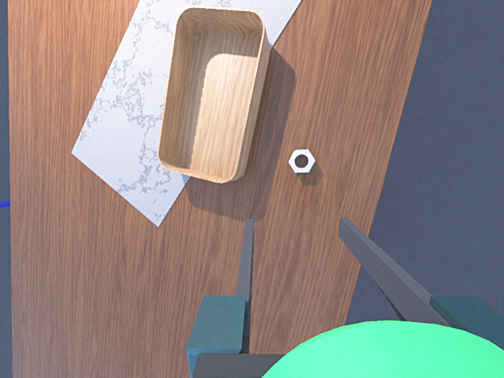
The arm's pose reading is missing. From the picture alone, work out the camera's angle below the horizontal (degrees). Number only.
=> 76
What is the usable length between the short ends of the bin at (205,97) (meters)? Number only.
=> 0.22
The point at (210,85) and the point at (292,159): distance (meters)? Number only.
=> 0.18
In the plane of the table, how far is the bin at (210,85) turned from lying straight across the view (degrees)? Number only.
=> 78
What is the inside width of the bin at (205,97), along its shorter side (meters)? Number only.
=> 0.12
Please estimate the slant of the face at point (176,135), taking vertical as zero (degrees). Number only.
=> 2
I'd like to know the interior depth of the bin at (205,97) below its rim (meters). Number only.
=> 0.05
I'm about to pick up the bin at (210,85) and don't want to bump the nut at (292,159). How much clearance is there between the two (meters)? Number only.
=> 0.06
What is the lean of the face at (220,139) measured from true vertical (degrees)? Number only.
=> 90
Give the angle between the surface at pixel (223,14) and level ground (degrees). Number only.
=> 90
